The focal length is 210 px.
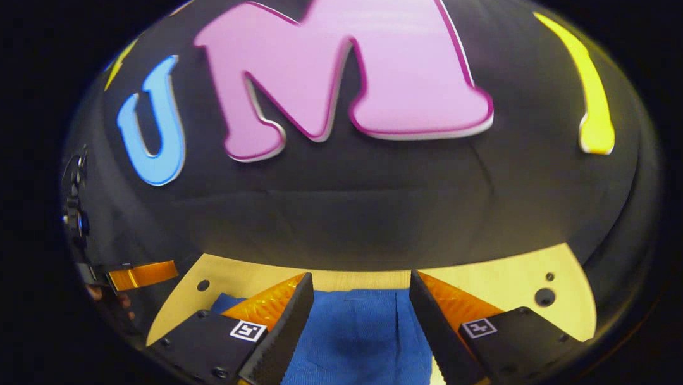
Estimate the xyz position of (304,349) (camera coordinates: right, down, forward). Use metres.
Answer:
(-0.072, 0.302, 0.243)

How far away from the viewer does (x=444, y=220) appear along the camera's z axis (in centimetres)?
28.8

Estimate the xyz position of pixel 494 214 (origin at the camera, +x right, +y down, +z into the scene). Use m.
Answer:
(0.248, 0.038, 0.259)

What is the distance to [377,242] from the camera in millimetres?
346

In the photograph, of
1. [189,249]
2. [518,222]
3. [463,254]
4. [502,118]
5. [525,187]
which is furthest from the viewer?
[189,249]

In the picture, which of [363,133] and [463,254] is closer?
[363,133]

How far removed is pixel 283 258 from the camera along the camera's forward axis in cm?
44.4

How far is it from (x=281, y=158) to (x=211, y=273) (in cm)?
51.3

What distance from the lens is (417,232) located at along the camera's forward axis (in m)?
0.313

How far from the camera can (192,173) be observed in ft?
1.126

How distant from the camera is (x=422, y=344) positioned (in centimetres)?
19.9

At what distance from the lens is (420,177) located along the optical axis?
0.835 ft

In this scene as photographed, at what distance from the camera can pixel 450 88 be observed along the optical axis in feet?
0.559

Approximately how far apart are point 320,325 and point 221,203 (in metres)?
0.333

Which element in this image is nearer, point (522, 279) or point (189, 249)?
point (522, 279)

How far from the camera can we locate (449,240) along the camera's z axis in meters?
0.311

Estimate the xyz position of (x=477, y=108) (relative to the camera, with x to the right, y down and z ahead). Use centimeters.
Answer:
(14.7, -10.9, 17.0)

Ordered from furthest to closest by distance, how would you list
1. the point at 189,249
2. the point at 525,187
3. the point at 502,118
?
the point at 189,249 > the point at 525,187 > the point at 502,118

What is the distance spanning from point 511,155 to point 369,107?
0.206 metres

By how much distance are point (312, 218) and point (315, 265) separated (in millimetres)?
162

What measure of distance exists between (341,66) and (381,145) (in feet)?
0.400

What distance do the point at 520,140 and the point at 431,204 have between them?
0.172 metres

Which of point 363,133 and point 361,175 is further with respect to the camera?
point 361,175
